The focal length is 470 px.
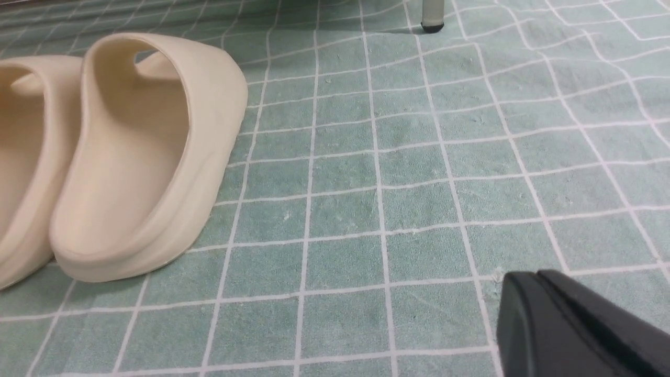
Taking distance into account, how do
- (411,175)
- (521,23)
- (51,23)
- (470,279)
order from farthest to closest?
1. (51,23)
2. (521,23)
3. (411,175)
4. (470,279)

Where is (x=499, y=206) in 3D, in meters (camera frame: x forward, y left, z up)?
(0.293, -0.101, -0.009)

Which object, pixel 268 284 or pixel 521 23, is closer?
pixel 268 284

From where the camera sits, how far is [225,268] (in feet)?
0.951

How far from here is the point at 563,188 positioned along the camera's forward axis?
11.66 inches

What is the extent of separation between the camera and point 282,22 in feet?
1.645

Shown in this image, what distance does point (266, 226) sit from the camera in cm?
31.0

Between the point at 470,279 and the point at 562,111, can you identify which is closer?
the point at 470,279

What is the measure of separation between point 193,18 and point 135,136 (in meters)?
0.236

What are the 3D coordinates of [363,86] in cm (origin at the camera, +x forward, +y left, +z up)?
(40.5, -2.4, 9.1)

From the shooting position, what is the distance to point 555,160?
1.028 ft

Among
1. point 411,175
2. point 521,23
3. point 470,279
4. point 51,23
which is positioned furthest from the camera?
point 51,23

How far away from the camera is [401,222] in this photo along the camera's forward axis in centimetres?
29.5

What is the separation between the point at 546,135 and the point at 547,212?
0.237 feet

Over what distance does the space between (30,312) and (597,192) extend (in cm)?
35.4

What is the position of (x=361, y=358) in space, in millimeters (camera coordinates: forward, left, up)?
(238, -13, -83)

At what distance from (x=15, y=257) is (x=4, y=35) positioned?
0.425 m

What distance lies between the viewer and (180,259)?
0.300 m

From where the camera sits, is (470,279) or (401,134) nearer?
(470,279)

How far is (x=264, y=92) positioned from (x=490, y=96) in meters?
0.190

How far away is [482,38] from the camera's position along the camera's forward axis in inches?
16.87

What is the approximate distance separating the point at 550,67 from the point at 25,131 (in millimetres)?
422

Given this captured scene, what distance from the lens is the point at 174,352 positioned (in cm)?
25.6
